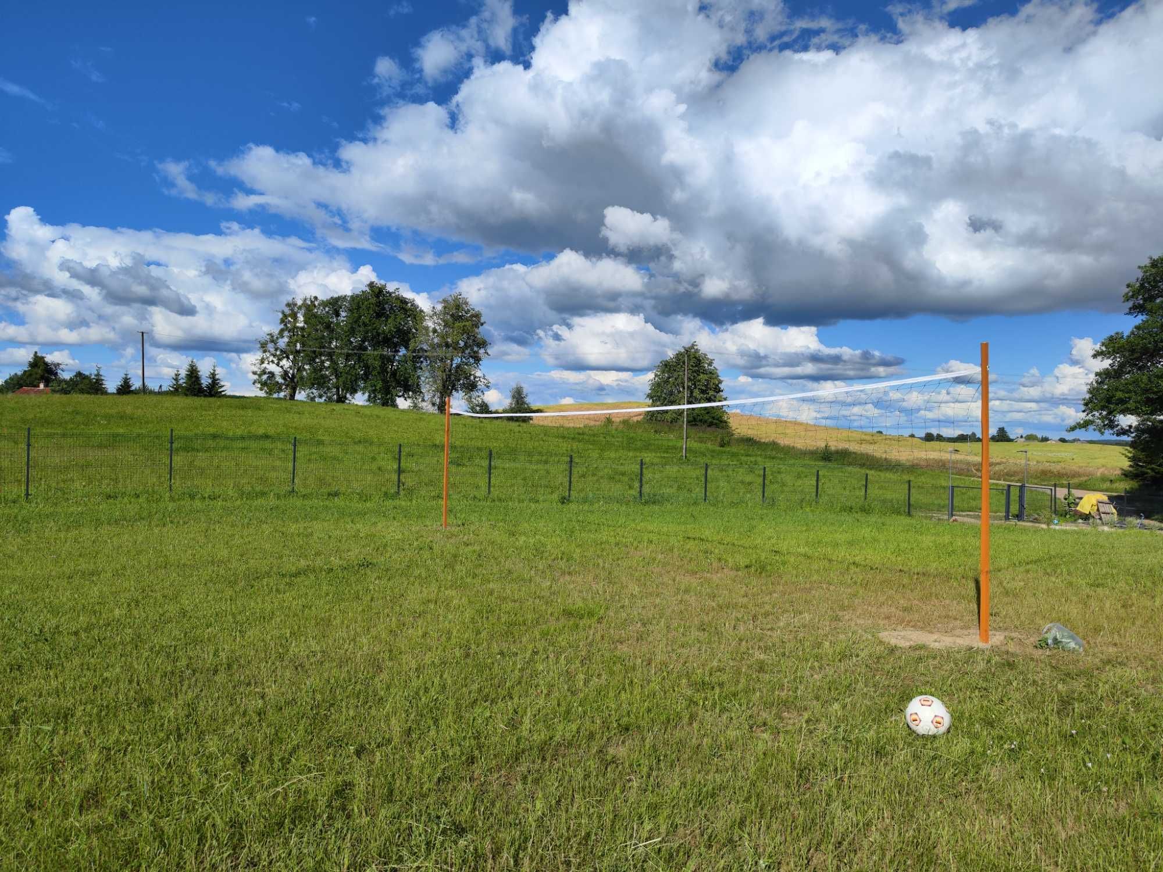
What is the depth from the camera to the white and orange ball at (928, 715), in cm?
411.3
